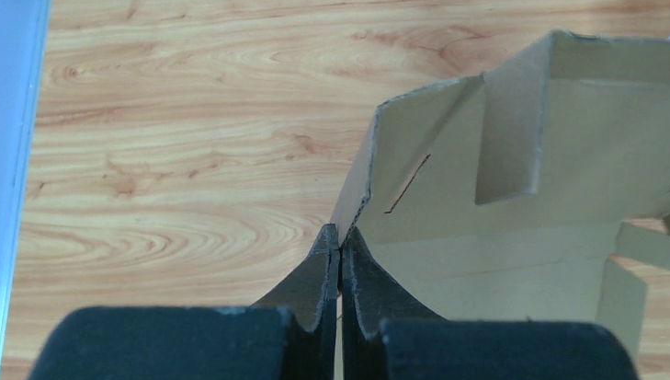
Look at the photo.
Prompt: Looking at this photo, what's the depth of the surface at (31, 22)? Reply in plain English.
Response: The surface at (31, 22) has a depth from the camera of 46 centimeters.

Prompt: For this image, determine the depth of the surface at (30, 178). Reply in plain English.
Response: Along the camera's viewing axis, the surface at (30, 178) is 41 centimeters out.

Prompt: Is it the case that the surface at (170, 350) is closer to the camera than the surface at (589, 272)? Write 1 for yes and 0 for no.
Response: 1

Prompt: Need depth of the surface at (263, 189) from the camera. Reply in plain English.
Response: The photo places the surface at (263, 189) at a depth of 38 centimeters.

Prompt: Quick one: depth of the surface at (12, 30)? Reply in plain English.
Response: Looking through the camera, the surface at (12, 30) is about 45 centimeters away.

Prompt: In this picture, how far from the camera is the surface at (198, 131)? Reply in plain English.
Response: The surface at (198, 131) has a depth from the camera of 40 centimeters.

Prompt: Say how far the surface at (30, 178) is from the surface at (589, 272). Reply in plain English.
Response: A straight line from the surface at (30, 178) to the surface at (589, 272) would be 53 centimeters long.

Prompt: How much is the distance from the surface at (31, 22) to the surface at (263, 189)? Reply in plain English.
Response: The vector from the surface at (31, 22) to the surface at (263, 189) has a length of 35 centimeters.

